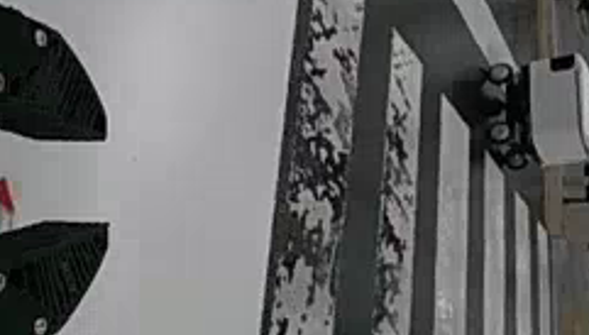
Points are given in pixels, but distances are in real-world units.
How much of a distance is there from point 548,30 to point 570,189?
1949 millimetres

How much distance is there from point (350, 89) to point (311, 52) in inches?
12.97

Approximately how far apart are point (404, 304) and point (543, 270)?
3.634 meters

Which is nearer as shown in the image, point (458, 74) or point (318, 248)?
point (318, 248)

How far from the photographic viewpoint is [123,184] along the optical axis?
0.391 meters

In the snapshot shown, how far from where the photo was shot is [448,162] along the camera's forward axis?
3378mm

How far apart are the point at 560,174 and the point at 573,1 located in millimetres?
3318

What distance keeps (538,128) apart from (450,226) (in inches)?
49.60

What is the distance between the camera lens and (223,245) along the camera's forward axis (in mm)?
470

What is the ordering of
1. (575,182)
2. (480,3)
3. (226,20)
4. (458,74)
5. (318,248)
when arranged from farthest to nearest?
1. (575,182)
2. (480,3)
3. (458,74)
4. (318,248)
5. (226,20)

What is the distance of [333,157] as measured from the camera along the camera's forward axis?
2.180 metres

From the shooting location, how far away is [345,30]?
93.67 inches

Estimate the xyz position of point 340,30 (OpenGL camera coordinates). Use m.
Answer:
(0.201, 0.599, -2.348)

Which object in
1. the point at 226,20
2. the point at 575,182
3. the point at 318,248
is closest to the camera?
the point at 226,20

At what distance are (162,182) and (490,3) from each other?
489.1 cm

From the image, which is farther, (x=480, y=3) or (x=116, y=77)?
(x=480, y=3)

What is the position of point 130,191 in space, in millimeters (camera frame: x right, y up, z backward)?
(-124, -19, -395)

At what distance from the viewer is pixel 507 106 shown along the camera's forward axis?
14.453 feet

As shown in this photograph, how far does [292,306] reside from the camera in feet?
6.010

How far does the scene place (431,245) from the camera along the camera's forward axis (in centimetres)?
299.1

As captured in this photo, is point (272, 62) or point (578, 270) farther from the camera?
point (578, 270)

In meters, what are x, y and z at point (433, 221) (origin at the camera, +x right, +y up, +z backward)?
(0.792, -0.308, -3.054)

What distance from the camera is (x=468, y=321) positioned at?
3368 millimetres
